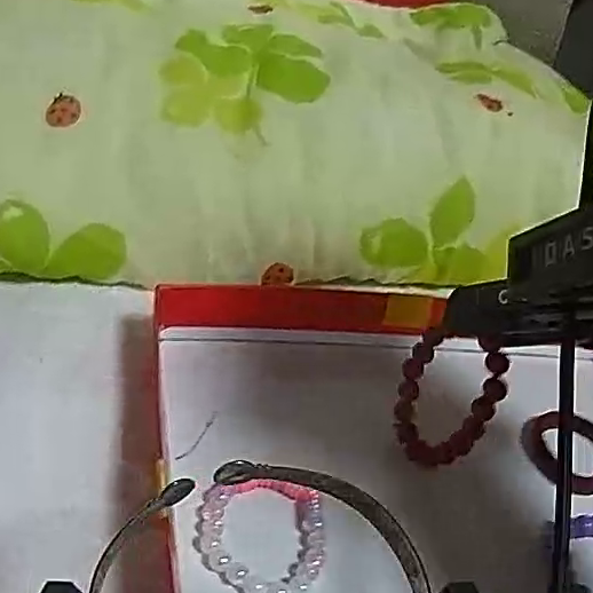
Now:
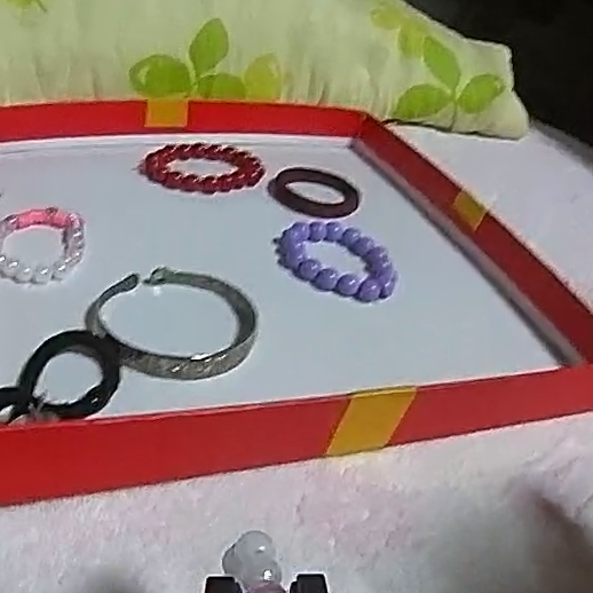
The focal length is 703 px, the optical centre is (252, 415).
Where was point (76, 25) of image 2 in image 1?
[299, 168]
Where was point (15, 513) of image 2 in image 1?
out of view
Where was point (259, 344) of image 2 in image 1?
out of view
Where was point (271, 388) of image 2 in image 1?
out of view
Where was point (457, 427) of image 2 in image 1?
out of view
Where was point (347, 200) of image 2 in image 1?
out of view
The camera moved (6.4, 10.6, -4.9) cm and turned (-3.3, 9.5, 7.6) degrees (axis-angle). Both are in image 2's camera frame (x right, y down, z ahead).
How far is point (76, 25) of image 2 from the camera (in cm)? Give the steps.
Same point in image 1: (299, 168)
Lens distortion: too large to triangulate
Depth ≈ 40.1 cm
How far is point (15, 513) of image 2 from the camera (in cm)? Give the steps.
Same point in image 1: out of view, so can't triangulate
Depth ≈ 20.2 cm
